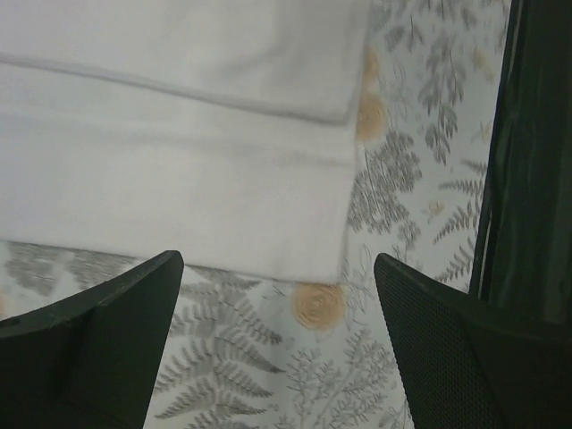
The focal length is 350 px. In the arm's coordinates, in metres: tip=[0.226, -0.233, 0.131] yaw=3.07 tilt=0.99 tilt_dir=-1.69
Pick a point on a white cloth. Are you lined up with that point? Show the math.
White cloth: pixel (266, 55)
Where the gripper would land, going straight down: (266, 259)
Offset right in the picture ≈ -0.002 m
Offset up in the picture ≈ 0.156 m
Picture right, in the arm's axes = (cos(yaw), sin(yaw)) = (cos(3.07), sin(3.07)) = (-0.997, 0.072)
Picture up, in the arm's axes = (-sin(yaw), cos(yaw)) = (-0.072, -0.997)
Move = offset right × picture right + offset up × picture up = -0.002 × (-0.997, 0.072) + 0.156 × (-0.072, -0.997) = (-0.009, -0.156) m
Goal = tip + move = (0.226, -0.233) + (-0.009, -0.156) = (0.217, -0.389) m
Distance to move = √((-0.009)² + (-0.156)²) = 0.156 m
Lined up (within 0.02 m)? 0.156 ≥ 0.02, so no
